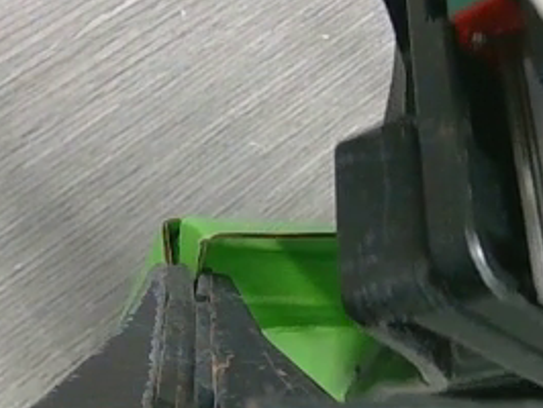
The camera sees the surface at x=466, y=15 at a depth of 87 mm.
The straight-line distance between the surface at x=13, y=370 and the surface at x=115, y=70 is 103 mm.
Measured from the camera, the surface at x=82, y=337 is 224 mm away.
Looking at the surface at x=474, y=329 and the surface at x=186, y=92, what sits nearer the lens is the surface at x=474, y=329.
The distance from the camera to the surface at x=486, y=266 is 76 mm.
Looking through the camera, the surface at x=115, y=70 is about 262 mm away.
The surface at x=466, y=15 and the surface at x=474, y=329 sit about 33 mm from each other.
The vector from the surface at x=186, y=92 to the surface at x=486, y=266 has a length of 202 mm.
